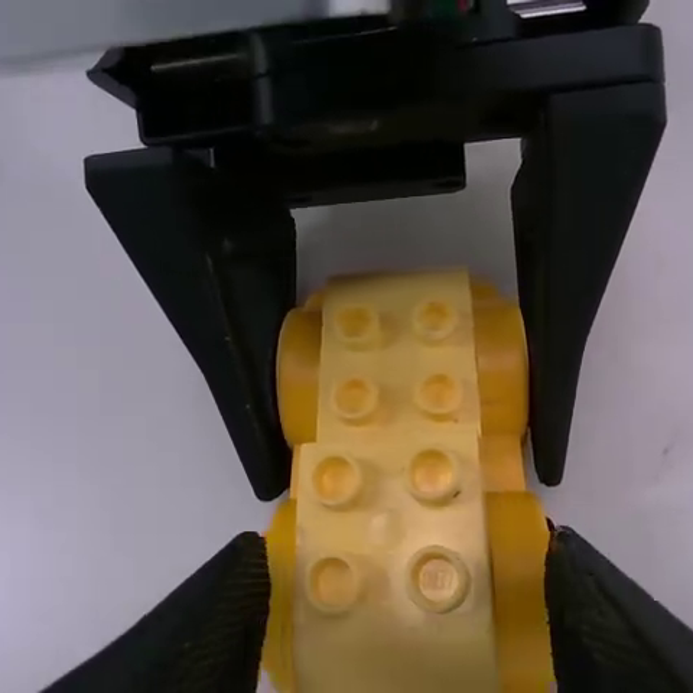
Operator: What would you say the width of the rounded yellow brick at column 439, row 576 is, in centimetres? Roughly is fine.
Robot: I'd put it at 1 centimetre.
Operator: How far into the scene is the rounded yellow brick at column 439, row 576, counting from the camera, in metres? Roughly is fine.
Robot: Approximately 0.09 metres.
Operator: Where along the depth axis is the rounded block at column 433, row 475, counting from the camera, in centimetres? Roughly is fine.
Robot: Maybe 10 centimetres.
